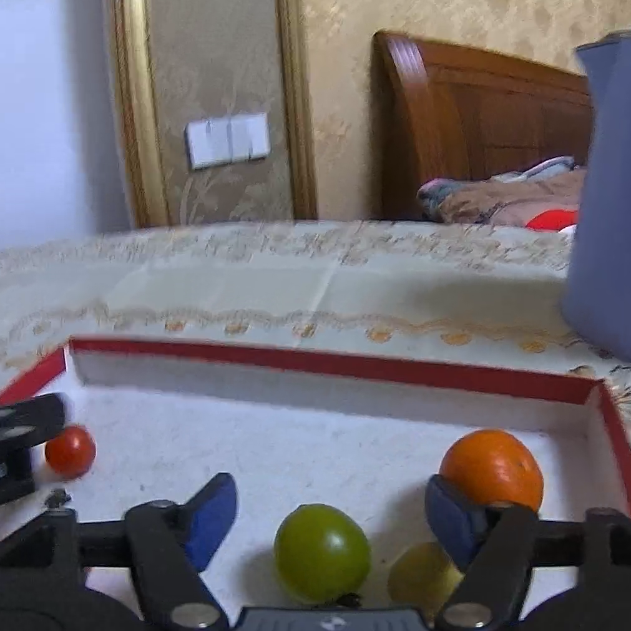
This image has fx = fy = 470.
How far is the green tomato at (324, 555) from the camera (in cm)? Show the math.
True span ≈ 3.1 cm
Endpoints: (273, 555), (371, 555)
Apparent span = 371 - 273 = 98 px
Depth = focal length * true span / apparent span = 470 * 3.1 / 98 = 14.9 cm
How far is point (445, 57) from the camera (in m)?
1.014
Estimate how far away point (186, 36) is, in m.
0.707
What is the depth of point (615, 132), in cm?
23.9
